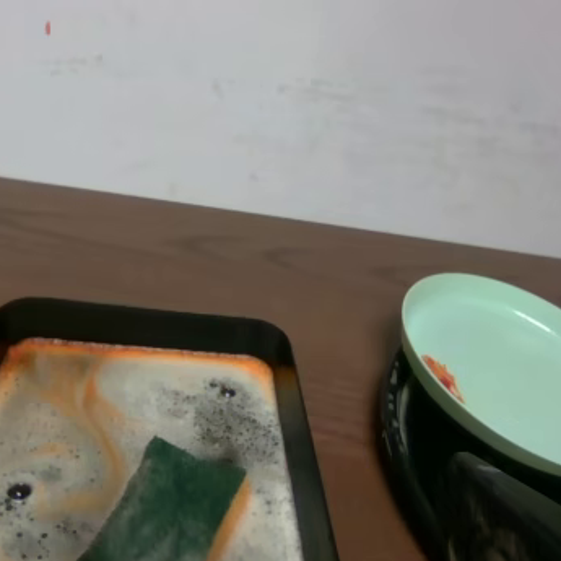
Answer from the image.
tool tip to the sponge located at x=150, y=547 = 15 centimeters.
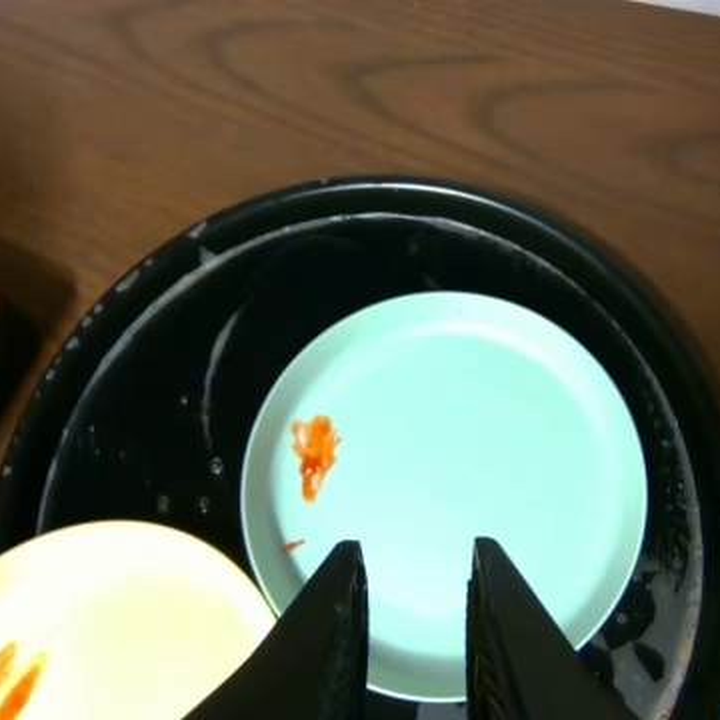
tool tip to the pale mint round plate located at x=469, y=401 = 23 centimeters.
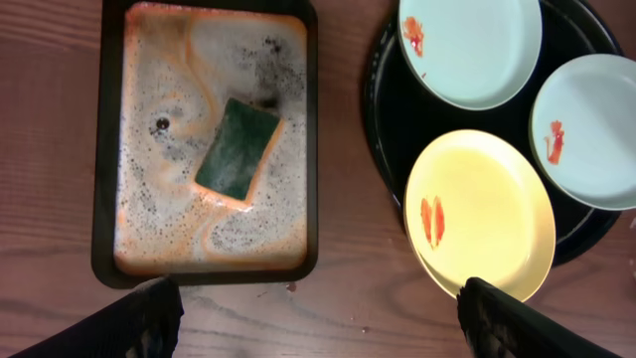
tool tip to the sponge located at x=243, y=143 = 22 centimeters.
